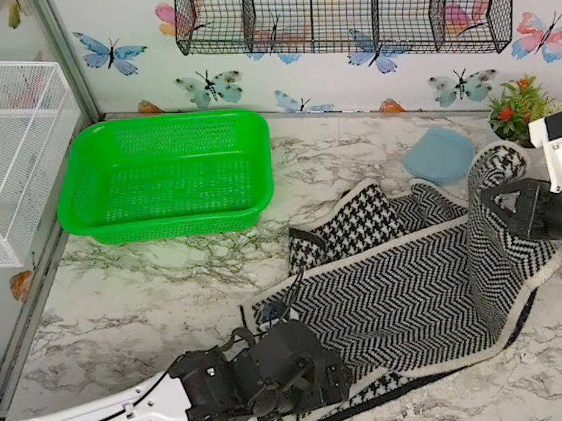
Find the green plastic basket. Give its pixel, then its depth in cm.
(133, 178), 112.3 cm
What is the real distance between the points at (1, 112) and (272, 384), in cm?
55.7
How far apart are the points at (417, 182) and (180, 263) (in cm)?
46.2
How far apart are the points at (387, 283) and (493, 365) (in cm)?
20.9
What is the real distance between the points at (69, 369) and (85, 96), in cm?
57.8
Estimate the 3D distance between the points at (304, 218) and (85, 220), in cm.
40.8
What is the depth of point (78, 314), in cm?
94.1
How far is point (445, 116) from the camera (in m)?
1.25
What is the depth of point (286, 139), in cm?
119.1
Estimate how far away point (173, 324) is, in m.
0.93
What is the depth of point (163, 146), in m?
1.20
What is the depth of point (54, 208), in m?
0.99
